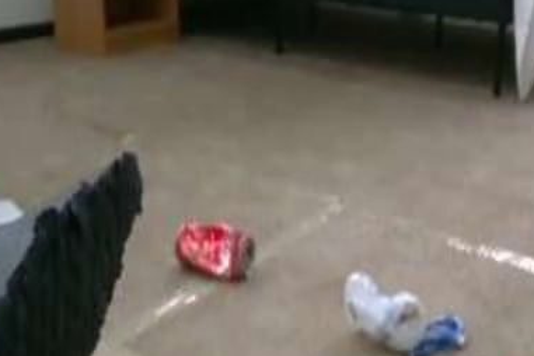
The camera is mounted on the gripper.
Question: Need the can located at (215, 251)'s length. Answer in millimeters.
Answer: About 141 millimeters.

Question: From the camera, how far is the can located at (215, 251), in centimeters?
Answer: About 118.0 centimeters.

